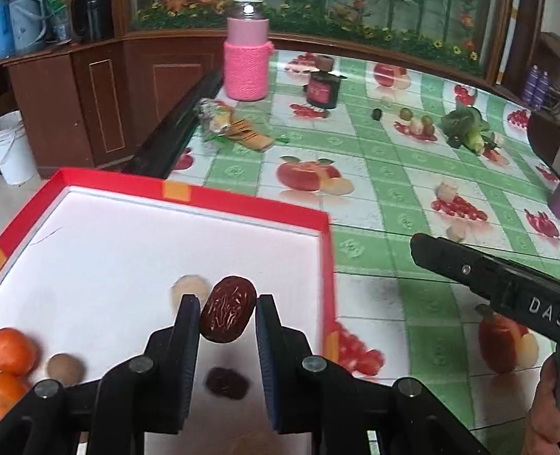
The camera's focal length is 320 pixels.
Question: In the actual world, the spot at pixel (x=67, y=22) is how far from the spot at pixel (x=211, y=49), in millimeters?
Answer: 710 mm.

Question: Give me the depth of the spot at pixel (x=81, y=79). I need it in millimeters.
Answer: 1084 mm.

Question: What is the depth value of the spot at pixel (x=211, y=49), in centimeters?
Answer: 117.3 cm.

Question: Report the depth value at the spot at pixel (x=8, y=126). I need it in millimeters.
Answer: 1236 mm.

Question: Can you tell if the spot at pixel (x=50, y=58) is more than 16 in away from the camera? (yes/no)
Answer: Yes.

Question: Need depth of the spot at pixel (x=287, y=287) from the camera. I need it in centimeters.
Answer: 24.0 cm.

